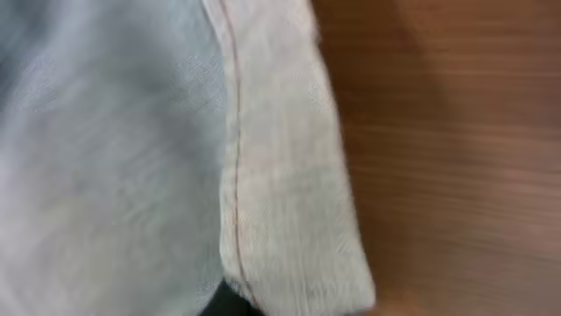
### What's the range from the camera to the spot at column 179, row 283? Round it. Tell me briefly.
The range from the camera to the spot at column 179, row 283 is 12 centimetres.

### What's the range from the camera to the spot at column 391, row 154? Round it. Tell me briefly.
The range from the camera to the spot at column 391, row 154 is 9 centimetres.

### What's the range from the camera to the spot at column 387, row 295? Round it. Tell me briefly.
The range from the camera to the spot at column 387, row 295 is 10 centimetres.

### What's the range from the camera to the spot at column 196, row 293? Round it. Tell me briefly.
The range from the camera to the spot at column 196, row 293 is 11 centimetres.

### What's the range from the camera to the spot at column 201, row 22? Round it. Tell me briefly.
The range from the camera to the spot at column 201, row 22 is 11 centimetres.

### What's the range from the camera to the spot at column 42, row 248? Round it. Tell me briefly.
The range from the camera to the spot at column 42, row 248 is 14 centimetres.

